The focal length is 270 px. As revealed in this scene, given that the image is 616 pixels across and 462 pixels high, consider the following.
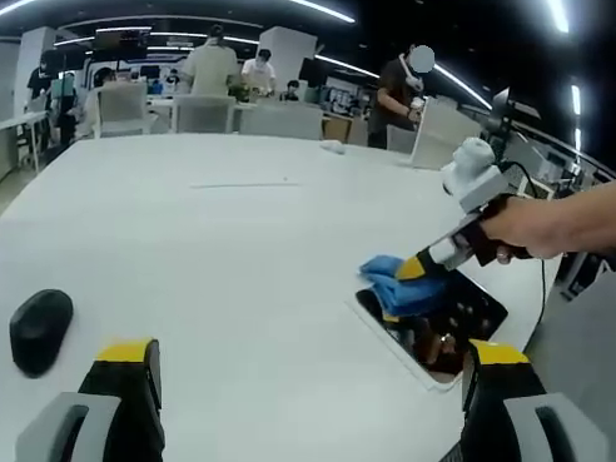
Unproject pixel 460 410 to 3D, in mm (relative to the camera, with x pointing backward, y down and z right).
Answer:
(-195, 184, 158)

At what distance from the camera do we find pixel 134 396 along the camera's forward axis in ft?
0.194

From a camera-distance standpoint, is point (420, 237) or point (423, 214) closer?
point (420, 237)

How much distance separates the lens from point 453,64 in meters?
3.907

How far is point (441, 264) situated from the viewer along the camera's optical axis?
295 millimetres

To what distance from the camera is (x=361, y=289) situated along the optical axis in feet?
1.135

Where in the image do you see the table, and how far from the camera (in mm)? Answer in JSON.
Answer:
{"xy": [236, 267], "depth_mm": 347}

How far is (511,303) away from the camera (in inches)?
14.93

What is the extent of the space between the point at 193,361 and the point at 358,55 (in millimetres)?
5892

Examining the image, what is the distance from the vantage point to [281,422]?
0.175m

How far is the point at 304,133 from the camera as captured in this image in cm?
192.2

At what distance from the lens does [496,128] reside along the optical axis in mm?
1730

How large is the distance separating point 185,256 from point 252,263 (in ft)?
0.314

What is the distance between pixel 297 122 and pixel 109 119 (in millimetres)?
1473

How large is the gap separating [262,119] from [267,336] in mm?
1934

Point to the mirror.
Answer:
[448, 323]

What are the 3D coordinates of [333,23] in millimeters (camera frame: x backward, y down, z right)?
(-3971, -4031, 490)

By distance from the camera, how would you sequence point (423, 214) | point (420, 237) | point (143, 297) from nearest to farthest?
point (143, 297) < point (420, 237) < point (423, 214)

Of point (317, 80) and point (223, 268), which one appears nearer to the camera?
point (223, 268)
